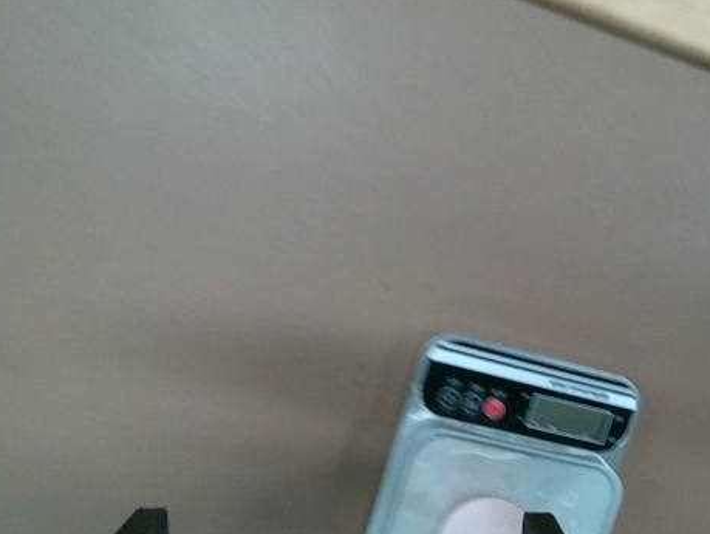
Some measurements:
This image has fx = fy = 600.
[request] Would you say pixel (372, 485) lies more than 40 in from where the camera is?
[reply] no
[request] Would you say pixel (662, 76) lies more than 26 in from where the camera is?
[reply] no
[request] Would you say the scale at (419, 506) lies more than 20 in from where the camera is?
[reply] no
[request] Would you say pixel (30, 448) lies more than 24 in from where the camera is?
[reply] no
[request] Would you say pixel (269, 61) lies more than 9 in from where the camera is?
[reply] yes
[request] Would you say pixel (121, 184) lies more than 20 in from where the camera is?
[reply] no
